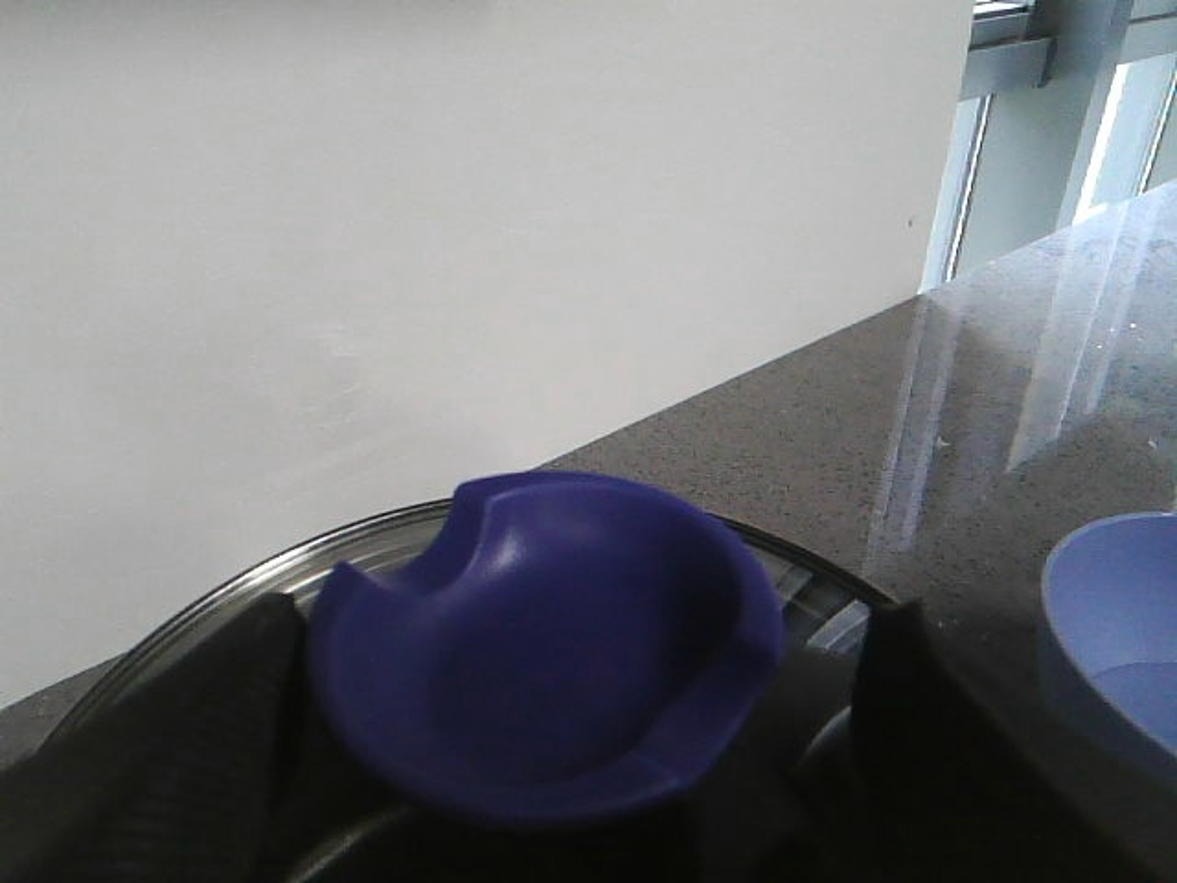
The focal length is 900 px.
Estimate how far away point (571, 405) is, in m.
0.504
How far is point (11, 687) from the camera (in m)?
0.348
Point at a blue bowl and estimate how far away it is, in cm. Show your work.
Position in the image: (558, 666)
Opposite edges: (309, 649), (782, 649)
Apparent size = 782 - 309 = 473 px
True size ≈ 6.0 cm
Distance from the camera = focal length * true size / apparent size = 900 * 6.0 / 473 = 11.4 cm
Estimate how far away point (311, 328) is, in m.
0.374
